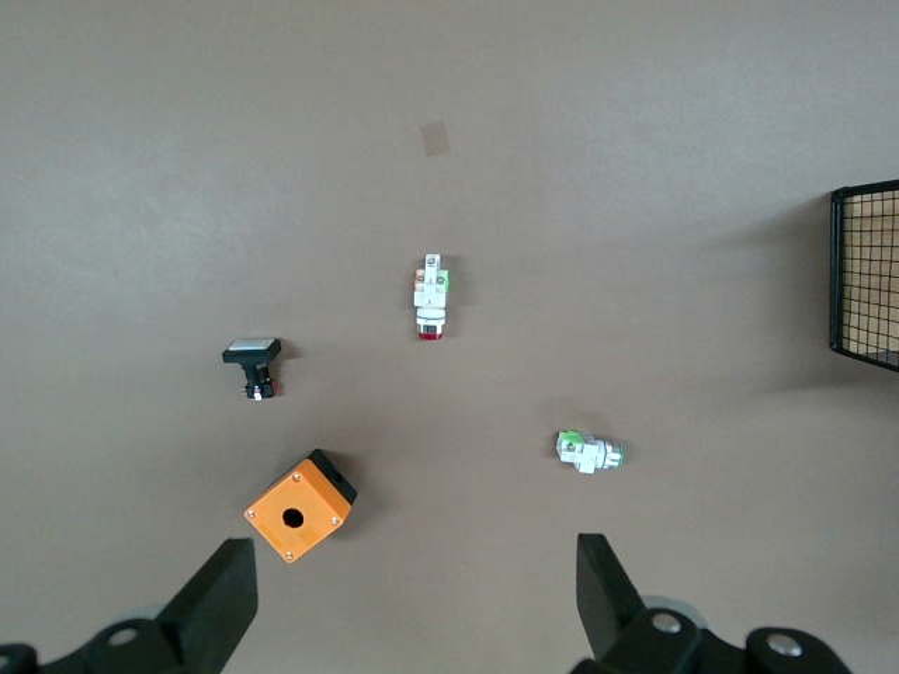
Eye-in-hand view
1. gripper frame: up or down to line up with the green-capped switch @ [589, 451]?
down
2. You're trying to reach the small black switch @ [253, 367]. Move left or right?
left
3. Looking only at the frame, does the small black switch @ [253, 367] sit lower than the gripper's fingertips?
nope
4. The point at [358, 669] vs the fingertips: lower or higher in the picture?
lower
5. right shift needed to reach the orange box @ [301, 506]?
nope
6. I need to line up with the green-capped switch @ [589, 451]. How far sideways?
right by 14.3cm
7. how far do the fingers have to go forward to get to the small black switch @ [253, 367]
39.3cm
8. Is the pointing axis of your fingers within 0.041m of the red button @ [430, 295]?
nope
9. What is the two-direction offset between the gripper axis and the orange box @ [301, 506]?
left by 14.2cm and down by 13.3cm
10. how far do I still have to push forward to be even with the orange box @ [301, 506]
36.6cm
